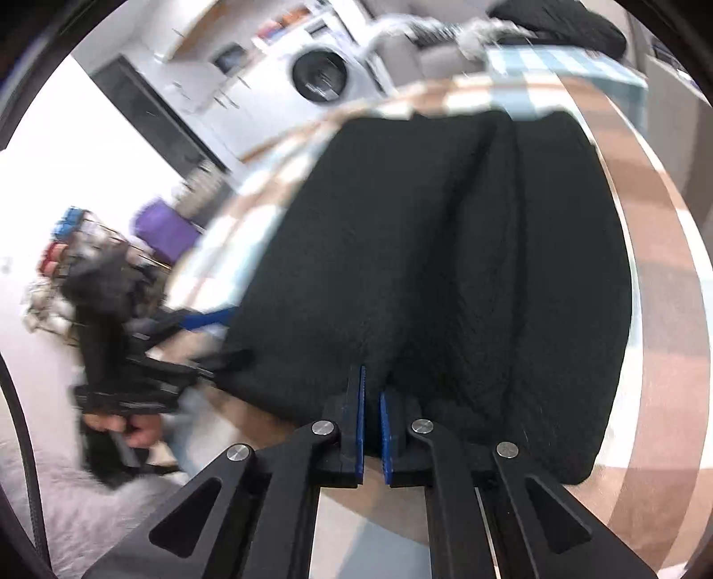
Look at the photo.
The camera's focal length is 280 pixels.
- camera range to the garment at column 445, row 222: 16.5cm.
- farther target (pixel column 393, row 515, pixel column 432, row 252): Pixel column 432, row 252.
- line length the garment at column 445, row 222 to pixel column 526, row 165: 10.6cm.
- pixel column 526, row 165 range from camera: 17.8cm.
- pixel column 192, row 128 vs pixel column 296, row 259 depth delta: 195.4cm.
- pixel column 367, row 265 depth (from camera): 15.7cm.
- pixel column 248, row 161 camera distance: 262.6cm.
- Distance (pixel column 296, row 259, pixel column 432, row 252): 9.0cm.
